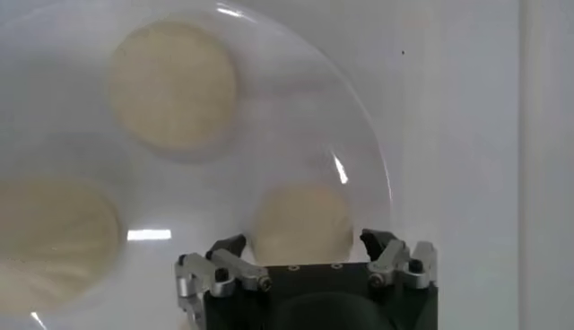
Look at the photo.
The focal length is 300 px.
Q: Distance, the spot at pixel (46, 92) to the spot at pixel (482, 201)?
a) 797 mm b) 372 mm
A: b
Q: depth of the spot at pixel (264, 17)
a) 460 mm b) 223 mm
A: b
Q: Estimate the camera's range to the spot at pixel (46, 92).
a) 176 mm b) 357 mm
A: a
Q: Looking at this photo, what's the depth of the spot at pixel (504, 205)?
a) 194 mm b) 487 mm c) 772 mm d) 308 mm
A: d
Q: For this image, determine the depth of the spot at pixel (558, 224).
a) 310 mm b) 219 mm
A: a
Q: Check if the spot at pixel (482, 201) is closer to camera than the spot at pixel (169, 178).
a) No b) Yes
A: a
